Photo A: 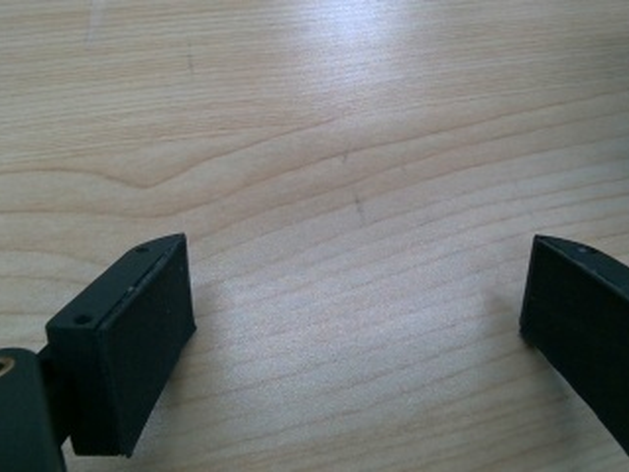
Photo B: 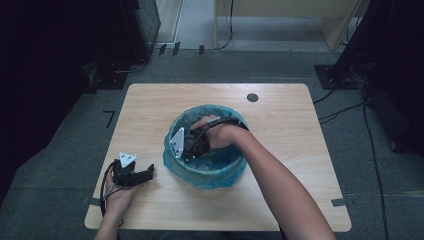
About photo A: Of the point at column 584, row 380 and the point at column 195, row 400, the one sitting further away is the point at column 195, row 400.
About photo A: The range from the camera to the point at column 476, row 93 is 0.139 m.
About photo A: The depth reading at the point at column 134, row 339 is 0.068 m.
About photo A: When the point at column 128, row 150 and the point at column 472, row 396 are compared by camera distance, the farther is the point at column 128, row 150.
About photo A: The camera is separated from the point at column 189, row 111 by 0.136 m.
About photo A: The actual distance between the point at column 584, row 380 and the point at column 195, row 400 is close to 0.079 m.
